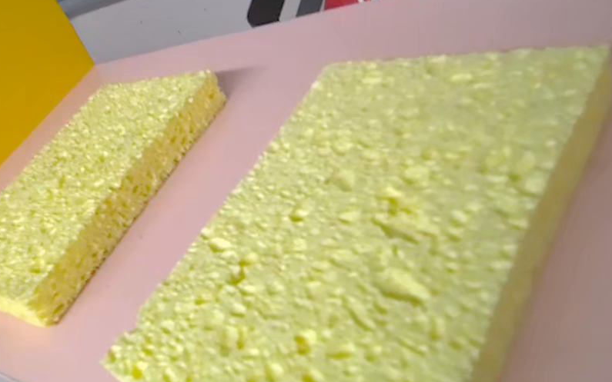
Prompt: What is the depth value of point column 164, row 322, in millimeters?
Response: Around 121 millimeters.

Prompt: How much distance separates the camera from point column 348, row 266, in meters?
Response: Approximately 0.118 meters.

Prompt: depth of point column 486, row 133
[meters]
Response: It's roughly 0.136 meters from the lens.

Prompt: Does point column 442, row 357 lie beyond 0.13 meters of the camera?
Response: no

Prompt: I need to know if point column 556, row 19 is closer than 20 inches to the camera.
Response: yes

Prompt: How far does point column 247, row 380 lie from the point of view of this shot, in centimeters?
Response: Its depth is about 10.4 centimeters.

